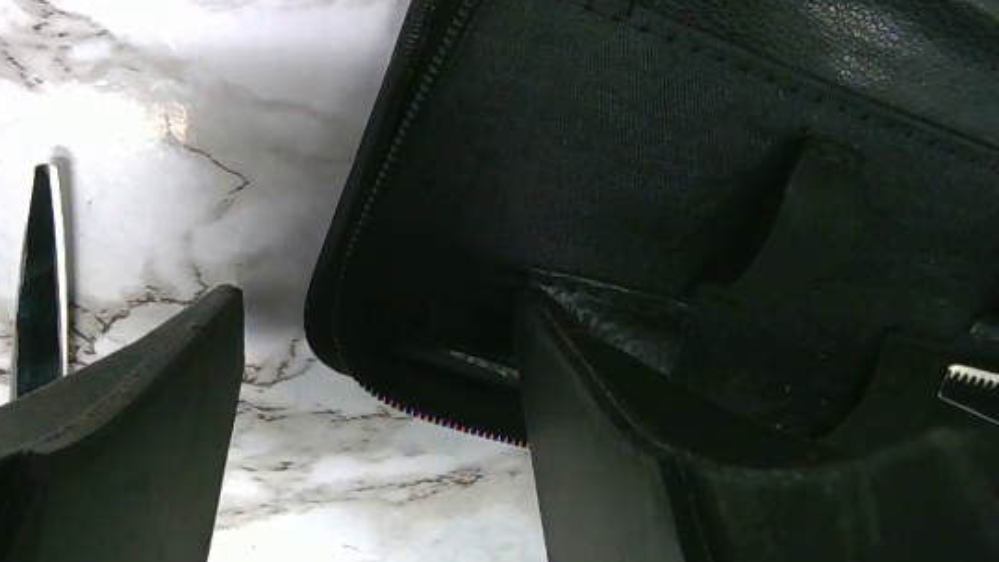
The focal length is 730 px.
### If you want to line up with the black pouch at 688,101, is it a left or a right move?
right

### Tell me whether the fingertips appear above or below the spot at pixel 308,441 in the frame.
above

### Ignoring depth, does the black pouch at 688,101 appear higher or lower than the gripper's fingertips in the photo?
higher

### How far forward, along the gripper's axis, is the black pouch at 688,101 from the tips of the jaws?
approximately 2.4 cm

